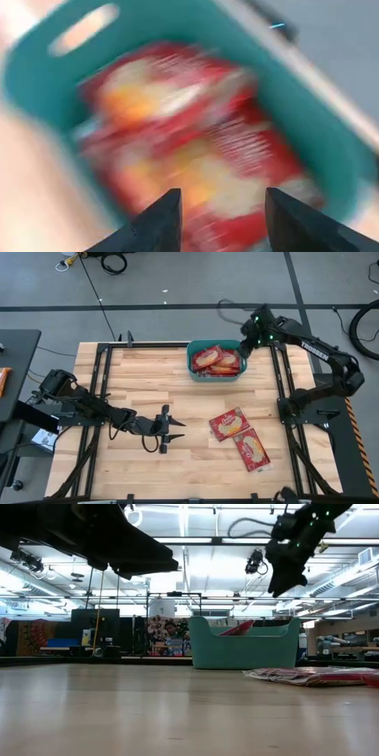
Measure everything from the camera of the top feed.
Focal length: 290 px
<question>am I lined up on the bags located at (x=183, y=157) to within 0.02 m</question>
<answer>no</answer>
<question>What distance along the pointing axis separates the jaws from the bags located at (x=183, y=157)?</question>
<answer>about 0.13 m</answer>
